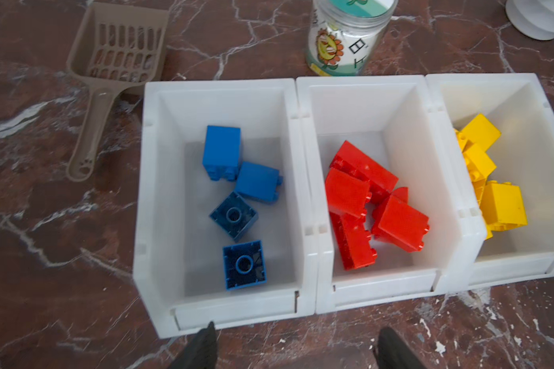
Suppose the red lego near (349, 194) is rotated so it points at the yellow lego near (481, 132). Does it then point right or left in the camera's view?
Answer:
right
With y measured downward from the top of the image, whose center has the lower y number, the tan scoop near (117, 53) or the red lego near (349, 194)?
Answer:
the tan scoop
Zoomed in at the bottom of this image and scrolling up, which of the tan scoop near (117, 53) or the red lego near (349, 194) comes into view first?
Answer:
the red lego
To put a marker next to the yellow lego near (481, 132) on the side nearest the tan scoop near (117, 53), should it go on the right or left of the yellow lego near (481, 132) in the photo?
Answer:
left
